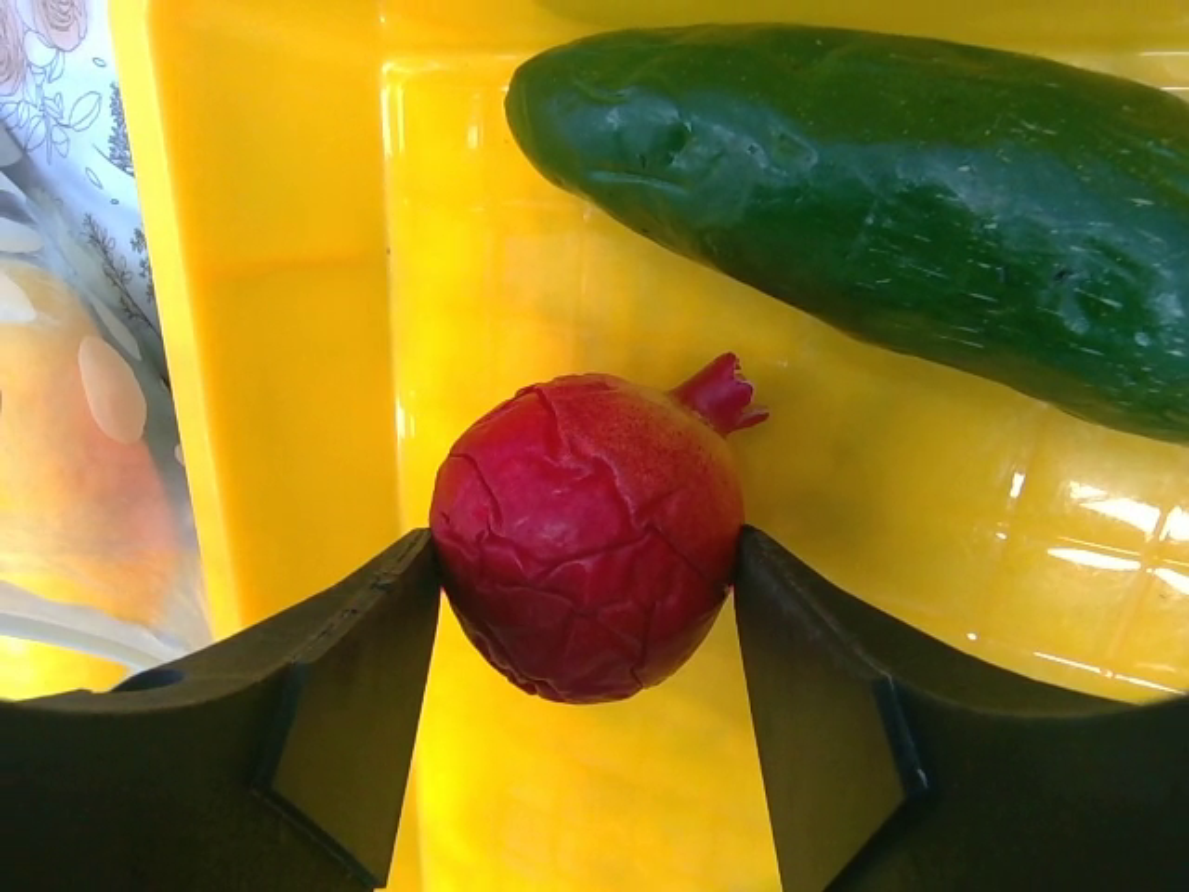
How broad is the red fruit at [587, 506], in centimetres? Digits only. 5.7
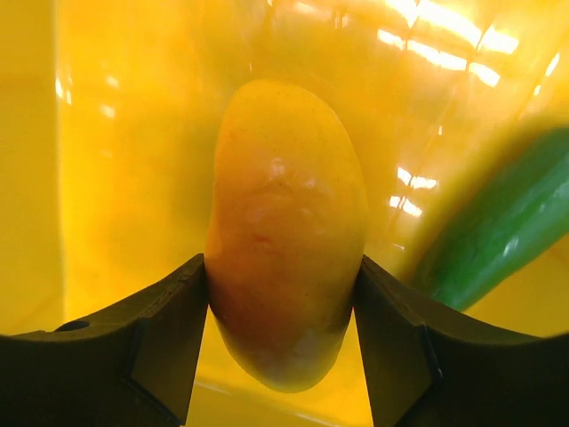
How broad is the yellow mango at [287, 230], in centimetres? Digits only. 5.3
